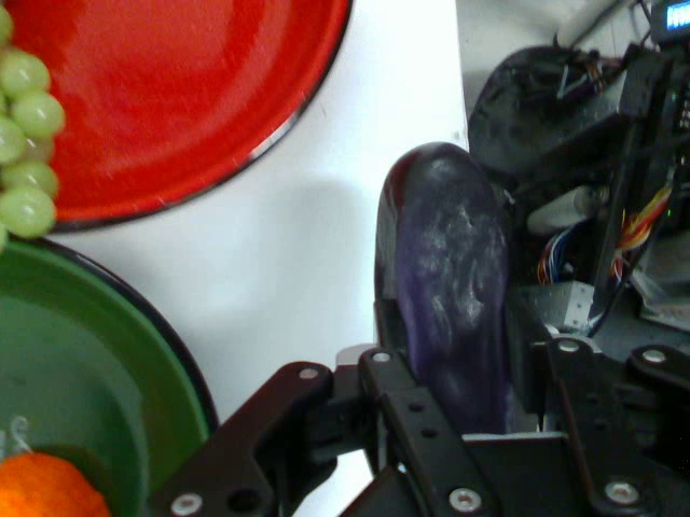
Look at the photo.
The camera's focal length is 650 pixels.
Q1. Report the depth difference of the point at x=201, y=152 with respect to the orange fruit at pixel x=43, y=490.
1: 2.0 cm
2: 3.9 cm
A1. 2

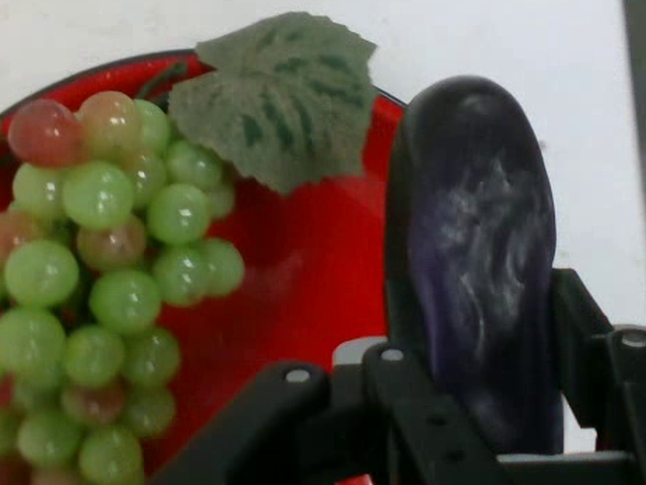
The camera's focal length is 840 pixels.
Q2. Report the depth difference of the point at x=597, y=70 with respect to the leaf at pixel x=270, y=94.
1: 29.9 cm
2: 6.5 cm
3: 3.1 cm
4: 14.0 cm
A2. 2

